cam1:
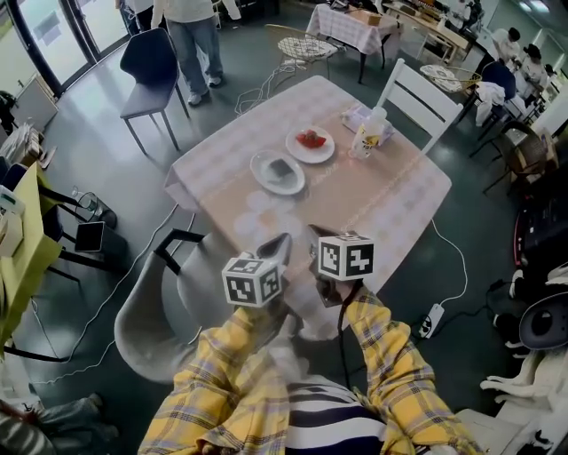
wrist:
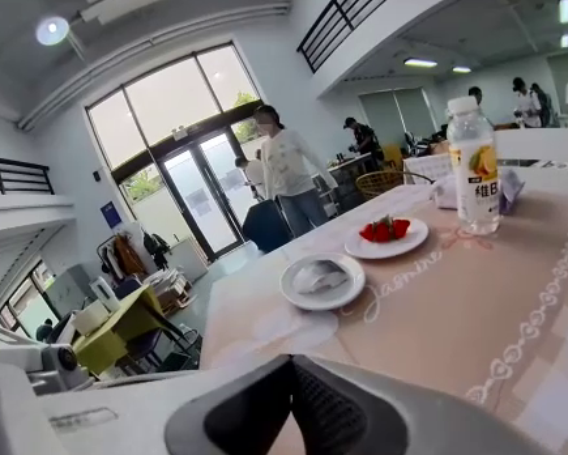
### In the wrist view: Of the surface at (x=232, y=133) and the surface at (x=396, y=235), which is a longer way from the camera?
The surface at (x=232, y=133).

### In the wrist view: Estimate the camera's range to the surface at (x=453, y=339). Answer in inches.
4.7 inches.

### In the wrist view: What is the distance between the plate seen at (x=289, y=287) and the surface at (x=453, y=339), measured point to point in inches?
9.2 inches.

